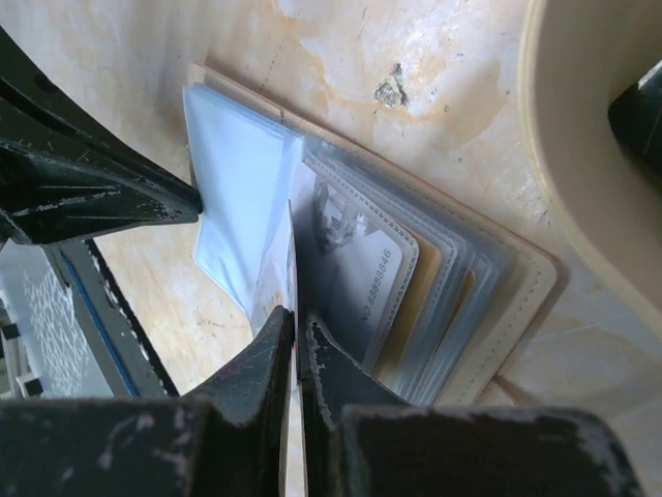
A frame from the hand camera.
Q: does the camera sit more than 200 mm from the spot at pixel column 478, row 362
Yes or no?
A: no
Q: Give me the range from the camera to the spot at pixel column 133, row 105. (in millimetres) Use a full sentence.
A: From the lens, the spot at pixel column 133, row 105 is about 248 mm away.
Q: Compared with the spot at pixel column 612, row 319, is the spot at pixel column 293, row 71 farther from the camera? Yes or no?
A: yes
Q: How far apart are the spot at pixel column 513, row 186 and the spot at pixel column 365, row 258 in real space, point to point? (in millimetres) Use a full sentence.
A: Measured in 3D, the distance from the spot at pixel column 513, row 186 to the spot at pixel column 365, row 258 is 42 mm.
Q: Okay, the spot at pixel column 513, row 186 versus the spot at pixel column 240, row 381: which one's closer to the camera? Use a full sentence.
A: Comparing the spot at pixel column 513, row 186 and the spot at pixel column 240, row 381, the smaller distance from the camera belongs to the spot at pixel column 240, row 381.
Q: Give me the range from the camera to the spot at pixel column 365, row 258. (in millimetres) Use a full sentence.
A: In camera coordinates, the spot at pixel column 365, row 258 has a depth of 124 mm.
